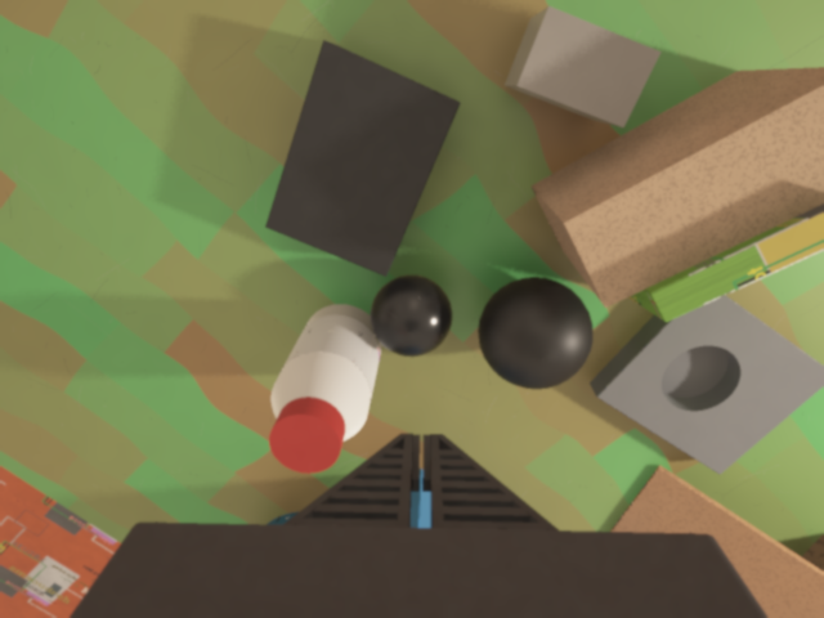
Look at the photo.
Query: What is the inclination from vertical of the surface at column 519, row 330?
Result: Roughly 53 deg
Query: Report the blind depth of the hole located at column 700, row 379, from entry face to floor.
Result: Roughly 1.4 centimeters
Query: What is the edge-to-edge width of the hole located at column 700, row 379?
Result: Roughly 4.2 centimeters
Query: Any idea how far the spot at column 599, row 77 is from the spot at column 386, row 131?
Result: Roughly 8.9 centimeters
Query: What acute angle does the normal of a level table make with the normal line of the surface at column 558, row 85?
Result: Roughly 0 deg
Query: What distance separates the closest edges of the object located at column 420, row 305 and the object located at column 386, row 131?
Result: Roughly 0.5 centimeters
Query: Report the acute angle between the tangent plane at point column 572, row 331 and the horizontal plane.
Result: Roughly 38 deg
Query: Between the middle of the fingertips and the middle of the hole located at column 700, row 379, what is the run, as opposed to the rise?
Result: Roughly 15.6 centimeters
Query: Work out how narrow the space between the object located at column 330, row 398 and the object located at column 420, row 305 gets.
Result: Roughly 0.4 centimeters
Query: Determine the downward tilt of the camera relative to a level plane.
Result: Roughly 66 deg
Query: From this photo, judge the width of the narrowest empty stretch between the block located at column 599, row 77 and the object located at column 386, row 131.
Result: Roughly 2.2 centimeters
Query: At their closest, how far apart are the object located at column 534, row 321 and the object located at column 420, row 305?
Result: Roughly 1.4 centimeters
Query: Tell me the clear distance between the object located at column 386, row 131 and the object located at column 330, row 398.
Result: Roughly 3.4 centimeters
